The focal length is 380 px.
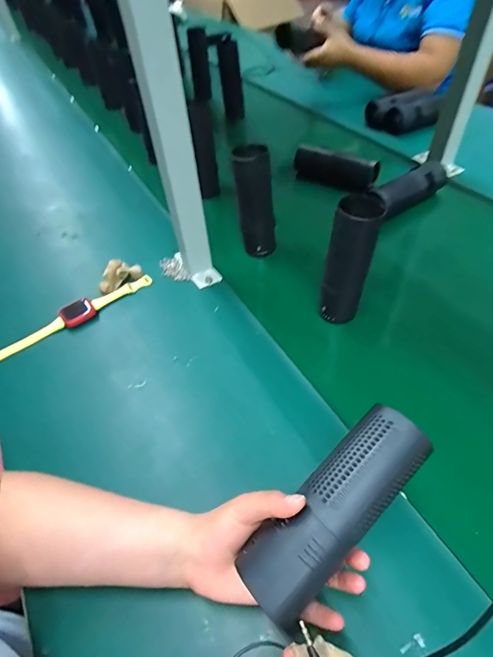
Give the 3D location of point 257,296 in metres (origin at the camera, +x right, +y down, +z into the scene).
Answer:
(0.019, -0.058, 0.676)

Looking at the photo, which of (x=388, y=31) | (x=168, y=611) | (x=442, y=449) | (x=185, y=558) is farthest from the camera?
(x=388, y=31)

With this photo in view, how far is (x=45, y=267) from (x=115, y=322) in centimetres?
24.9

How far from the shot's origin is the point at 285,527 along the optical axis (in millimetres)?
265

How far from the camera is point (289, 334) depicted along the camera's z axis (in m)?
0.739

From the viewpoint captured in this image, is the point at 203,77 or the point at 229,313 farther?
the point at 203,77

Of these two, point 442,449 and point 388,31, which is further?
point 388,31

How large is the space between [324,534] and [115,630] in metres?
0.210

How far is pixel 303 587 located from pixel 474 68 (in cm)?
79.0

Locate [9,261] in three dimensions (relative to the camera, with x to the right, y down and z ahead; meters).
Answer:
(-0.404, -0.114, 0.640)

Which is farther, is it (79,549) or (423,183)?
(423,183)

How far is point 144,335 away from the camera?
51.2cm

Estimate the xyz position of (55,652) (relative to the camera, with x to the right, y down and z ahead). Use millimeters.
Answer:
(-157, 267, 310)

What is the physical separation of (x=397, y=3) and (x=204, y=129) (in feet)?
2.727

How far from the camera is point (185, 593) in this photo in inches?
12.95

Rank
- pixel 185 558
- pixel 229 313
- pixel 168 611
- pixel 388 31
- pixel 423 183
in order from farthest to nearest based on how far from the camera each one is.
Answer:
pixel 388 31 > pixel 423 183 > pixel 229 313 > pixel 168 611 > pixel 185 558

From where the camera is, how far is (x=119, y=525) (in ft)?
0.979

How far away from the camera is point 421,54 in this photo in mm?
974

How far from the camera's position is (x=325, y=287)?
0.499 m

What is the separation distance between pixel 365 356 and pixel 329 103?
0.814 m

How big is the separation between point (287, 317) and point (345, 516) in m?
0.487

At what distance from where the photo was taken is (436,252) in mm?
762

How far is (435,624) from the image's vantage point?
30.5 centimetres
